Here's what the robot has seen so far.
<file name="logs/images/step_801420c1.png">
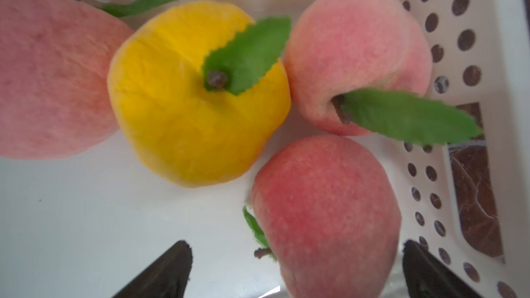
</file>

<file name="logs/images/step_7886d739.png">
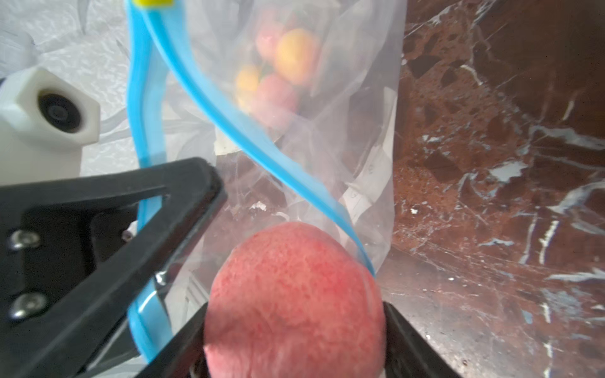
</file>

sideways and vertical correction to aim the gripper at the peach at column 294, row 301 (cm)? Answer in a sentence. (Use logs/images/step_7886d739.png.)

The move is 0.1 cm left and 2.4 cm up.

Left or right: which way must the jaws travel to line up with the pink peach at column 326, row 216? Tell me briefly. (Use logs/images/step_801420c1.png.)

Looks like right.

